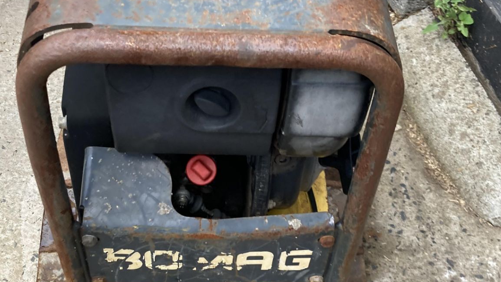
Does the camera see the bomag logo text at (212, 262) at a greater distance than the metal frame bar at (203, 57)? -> Yes
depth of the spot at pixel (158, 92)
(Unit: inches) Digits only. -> 46.3
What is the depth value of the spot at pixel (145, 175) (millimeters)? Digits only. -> 1312
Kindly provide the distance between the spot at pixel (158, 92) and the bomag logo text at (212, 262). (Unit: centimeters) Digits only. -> 29.9
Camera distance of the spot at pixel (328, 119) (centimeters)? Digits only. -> 118.9
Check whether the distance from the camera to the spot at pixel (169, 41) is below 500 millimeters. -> No
